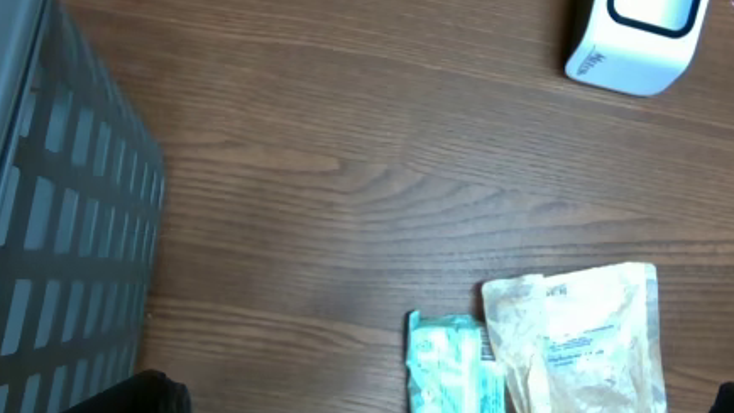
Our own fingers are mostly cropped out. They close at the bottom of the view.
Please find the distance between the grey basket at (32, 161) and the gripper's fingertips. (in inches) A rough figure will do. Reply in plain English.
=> The separation between the fingertips and the grey basket at (32, 161) measures 7 inches.
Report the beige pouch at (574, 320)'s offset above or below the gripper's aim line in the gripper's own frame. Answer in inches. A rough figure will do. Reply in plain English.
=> In the tool frame, the vertical correction needed to align with the beige pouch at (574, 320) is 7 inches down.
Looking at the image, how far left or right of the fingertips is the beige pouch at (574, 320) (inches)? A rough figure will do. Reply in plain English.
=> The off-center distance of the beige pouch at (574, 320) from the gripper centerline is 4 inches right.
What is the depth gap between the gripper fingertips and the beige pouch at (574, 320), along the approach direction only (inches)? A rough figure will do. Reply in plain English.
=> Counting only the direction the gripper points, the beige pouch at (574, 320) is ahead of the jaw tips by 11 inches.
